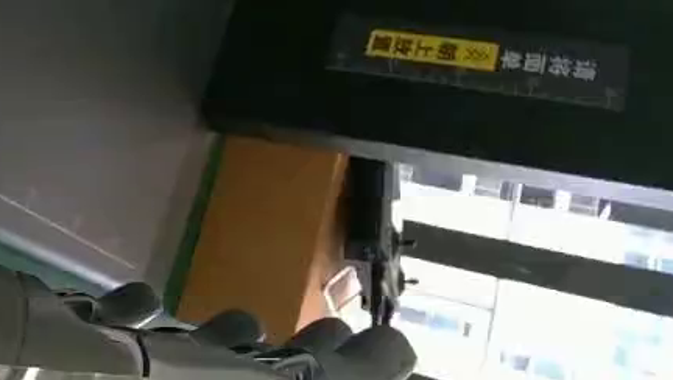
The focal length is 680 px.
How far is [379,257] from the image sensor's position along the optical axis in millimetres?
638

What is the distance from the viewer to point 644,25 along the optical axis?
0.467m

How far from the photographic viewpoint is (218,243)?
0.597 m

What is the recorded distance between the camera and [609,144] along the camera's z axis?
0.454m

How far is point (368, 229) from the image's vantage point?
25.07 inches

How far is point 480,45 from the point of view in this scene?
19.00 inches

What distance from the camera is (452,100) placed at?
0.479 meters

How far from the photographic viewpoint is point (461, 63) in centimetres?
48.2

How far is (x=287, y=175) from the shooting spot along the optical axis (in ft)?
1.968
